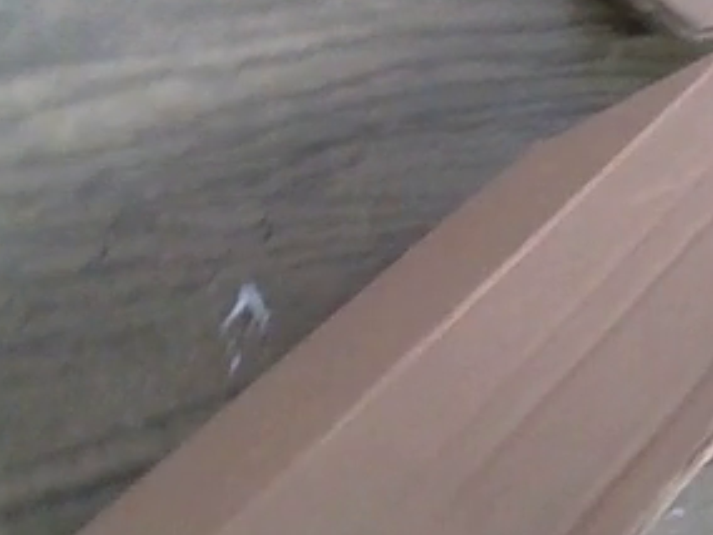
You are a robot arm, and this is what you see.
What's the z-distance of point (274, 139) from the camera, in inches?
11.5 in

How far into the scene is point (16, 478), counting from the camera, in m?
0.239 m

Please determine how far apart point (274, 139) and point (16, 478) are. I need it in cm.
11.8 cm

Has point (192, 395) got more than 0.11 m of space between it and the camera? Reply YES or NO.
YES

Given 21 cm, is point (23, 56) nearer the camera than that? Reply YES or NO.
NO

